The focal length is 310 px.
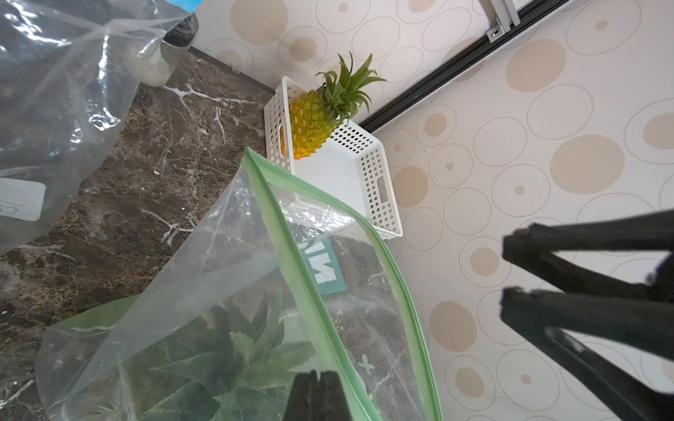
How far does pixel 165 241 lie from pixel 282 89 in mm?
330

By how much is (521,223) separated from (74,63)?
74.0cm

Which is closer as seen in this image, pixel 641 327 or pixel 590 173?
pixel 641 327

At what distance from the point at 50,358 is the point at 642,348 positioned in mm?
392

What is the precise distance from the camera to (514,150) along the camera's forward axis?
695 millimetres

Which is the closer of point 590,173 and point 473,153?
point 590,173

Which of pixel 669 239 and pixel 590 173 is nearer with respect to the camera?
pixel 669 239

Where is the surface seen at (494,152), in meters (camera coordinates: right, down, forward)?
(0.350, -0.121, 0.717)

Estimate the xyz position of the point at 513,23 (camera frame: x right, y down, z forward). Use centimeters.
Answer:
(37.2, -37.1, 68.7)

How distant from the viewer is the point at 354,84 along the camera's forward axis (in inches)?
20.69

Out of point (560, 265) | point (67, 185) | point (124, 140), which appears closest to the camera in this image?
point (560, 265)

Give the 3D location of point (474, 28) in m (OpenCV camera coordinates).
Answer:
(0.303, -0.378, 0.713)

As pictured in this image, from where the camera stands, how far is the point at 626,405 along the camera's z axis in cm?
11.8

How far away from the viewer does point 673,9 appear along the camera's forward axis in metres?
0.571

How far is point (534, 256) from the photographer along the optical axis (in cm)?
14.0

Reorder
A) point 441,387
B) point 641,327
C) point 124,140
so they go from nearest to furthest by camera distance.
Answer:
1. point 641,327
2. point 124,140
3. point 441,387

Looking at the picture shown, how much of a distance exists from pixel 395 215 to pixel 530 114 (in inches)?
13.46

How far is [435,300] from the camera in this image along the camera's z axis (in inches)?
29.95

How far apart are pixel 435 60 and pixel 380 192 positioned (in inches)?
12.84

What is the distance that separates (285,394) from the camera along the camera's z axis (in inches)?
4.52

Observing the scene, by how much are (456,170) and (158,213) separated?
0.650 m

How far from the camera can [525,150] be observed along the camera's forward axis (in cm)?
68.1

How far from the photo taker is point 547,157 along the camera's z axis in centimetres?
65.5
